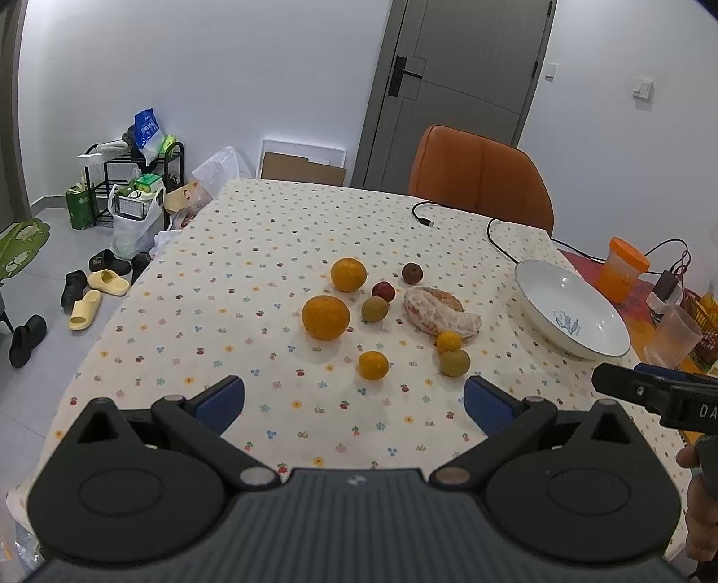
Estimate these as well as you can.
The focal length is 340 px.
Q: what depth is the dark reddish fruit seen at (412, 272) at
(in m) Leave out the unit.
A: 0.400
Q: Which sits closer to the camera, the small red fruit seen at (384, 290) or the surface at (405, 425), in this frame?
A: surface at (405, 425)
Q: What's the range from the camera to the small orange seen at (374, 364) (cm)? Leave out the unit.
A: 27.3
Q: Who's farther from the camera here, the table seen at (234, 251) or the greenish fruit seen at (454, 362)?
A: table
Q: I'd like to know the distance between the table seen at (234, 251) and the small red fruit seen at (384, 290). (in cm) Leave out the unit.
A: 19.0
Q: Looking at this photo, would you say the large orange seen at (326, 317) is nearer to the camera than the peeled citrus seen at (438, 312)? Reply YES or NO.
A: YES
